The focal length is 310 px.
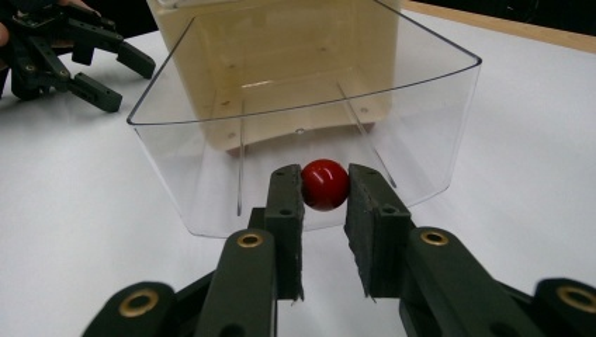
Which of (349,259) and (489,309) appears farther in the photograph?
(349,259)

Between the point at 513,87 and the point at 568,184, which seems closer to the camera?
the point at 568,184

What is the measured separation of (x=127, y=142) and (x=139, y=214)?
9.3cm

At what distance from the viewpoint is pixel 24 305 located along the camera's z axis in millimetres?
156

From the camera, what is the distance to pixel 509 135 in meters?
0.21

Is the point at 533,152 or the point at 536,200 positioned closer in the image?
the point at 536,200

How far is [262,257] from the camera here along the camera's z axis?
62 millimetres

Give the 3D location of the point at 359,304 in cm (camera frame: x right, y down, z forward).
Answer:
(2.8, 6.2, 13.9)

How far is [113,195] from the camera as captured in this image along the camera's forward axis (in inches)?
8.30

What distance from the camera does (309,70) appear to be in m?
0.30

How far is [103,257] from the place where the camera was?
6.82 inches

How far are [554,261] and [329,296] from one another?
0.11 metres

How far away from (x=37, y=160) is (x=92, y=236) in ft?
0.40

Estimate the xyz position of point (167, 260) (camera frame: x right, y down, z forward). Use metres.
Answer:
(-0.071, 0.051, 0.167)

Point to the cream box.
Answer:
[281,63]

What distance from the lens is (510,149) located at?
202 mm

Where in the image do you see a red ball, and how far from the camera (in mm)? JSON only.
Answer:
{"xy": [324, 184], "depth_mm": 97}

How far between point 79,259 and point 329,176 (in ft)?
0.54

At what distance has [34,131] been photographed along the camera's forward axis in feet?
0.95
